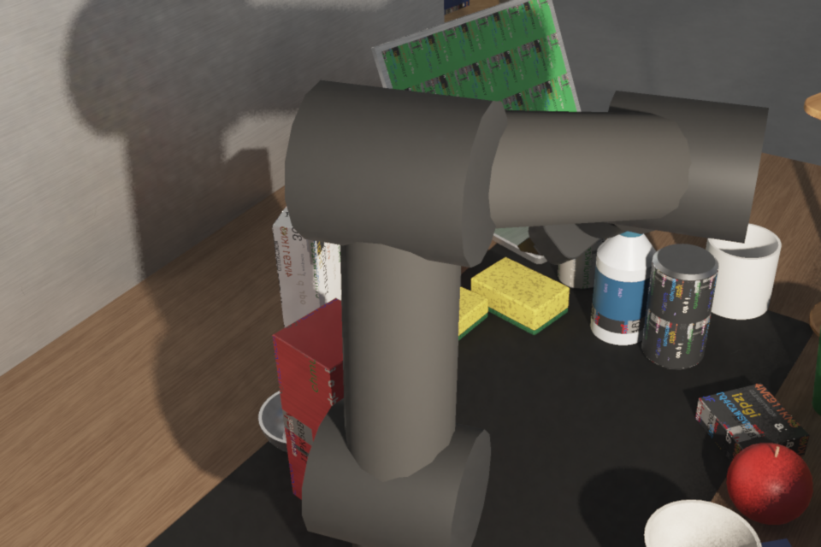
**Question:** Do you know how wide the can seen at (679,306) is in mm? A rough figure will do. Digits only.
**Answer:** 64

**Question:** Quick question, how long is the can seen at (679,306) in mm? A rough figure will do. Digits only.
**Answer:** 133

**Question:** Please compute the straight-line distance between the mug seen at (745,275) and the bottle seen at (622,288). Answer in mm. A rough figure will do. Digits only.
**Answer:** 151

